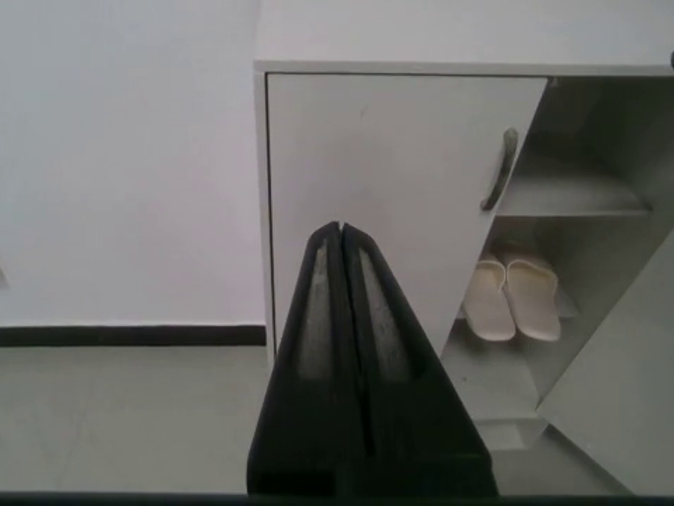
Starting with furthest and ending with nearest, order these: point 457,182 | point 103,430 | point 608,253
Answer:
point 103,430, point 608,253, point 457,182

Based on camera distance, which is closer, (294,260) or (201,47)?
(294,260)

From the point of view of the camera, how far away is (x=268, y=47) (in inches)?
14.49

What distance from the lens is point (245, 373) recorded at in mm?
994

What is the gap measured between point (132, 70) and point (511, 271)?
64.7 centimetres

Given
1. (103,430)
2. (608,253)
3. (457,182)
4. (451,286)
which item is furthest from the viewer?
(103,430)

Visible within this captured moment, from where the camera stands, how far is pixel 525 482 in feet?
2.938

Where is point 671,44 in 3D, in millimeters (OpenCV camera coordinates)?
(290, -182, 427)

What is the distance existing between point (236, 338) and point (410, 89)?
0.765 m

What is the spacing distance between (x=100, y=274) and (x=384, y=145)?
0.685m

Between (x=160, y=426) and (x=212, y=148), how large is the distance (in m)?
0.568

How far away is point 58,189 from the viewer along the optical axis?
0.732 metres

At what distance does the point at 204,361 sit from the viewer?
100.3cm

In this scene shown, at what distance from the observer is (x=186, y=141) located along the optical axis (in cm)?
69.8

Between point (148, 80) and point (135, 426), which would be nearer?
point (148, 80)

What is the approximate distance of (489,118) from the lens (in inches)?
16.48

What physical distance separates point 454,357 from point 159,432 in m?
0.598

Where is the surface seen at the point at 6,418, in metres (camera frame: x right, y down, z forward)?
(-0.670, 0.334, 0.879)

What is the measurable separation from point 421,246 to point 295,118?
208 mm

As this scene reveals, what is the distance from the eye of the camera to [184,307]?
949 mm

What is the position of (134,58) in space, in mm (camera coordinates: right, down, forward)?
(-277, -265, 612)

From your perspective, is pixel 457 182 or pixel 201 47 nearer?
pixel 457 182

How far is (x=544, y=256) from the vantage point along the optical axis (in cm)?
85.1
